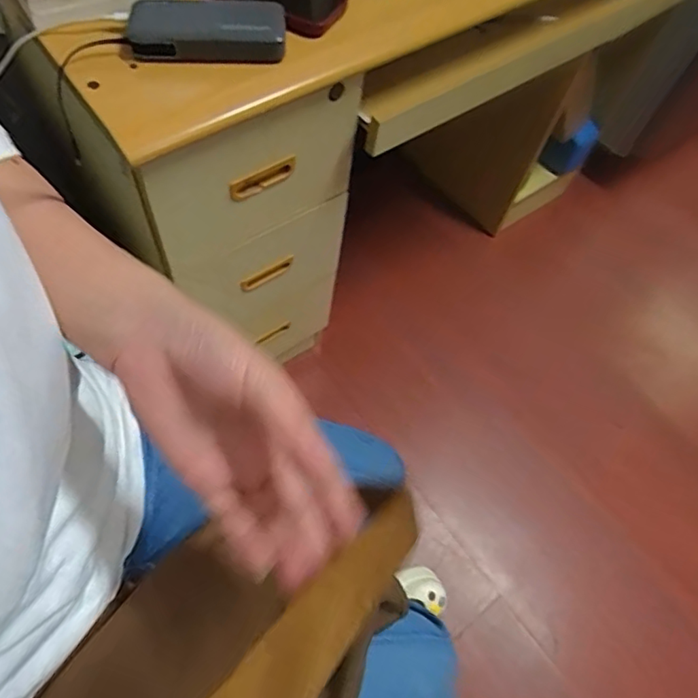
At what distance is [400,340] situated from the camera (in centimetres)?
130.8

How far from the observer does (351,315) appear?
1.358 metres

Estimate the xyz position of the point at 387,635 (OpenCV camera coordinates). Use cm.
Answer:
(3.3, 24.9, 48.1)

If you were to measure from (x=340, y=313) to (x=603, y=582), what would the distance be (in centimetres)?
81.9

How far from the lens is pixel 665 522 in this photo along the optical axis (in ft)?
3.999

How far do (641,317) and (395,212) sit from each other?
699 millimetres

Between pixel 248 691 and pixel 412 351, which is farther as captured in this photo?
pixel 412 351

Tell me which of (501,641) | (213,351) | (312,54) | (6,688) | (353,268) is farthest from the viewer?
(353,268)

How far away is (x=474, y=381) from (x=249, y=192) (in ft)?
2.507

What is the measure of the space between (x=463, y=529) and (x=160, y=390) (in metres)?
0.971

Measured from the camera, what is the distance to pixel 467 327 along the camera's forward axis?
4.439 feet

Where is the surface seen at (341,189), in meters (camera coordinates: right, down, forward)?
(-0.012, -0.248, 0.836)

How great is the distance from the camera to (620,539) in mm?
1191

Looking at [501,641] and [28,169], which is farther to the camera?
[501,641]

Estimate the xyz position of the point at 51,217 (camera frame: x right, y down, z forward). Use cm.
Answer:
(-17.4, -7.7, 31.2)

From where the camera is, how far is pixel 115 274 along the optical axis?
298 mm

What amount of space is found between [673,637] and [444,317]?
79.7 cm

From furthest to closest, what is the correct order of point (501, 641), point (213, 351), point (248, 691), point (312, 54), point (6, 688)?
point (501, 641)
point (312, 54)
point (6, 688)
point (213, 351)
point (248, 691)

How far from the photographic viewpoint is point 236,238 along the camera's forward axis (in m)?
1.008

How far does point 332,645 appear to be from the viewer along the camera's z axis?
212mm

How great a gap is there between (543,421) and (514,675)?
0.524 metres

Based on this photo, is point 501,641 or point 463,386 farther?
point 463,386

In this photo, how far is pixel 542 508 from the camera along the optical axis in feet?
3.936
